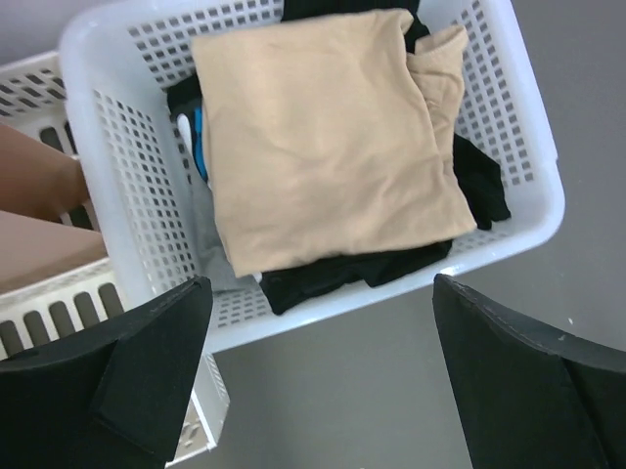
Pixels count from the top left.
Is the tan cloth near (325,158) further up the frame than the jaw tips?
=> yes
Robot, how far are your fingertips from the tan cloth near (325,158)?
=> roughly 20.7 centimeters
